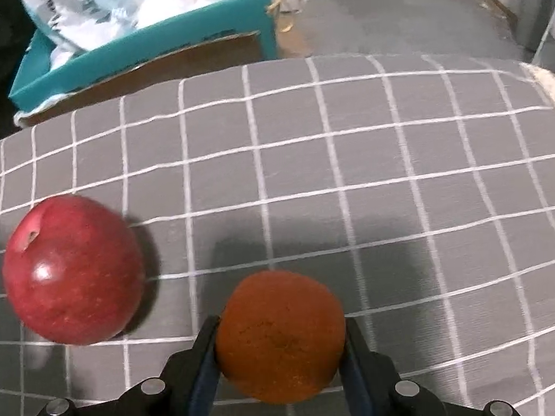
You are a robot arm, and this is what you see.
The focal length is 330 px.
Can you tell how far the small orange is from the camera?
Relative to the camera, the small orange sits at a depth of 9.0 centimeters.

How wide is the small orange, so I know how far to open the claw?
The real width of the small orange is roughly 3.8 centimeters.

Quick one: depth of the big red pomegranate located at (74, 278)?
The distance from the camera to the big red pomegranate located at (74, 278) is 10.7 centimeters.

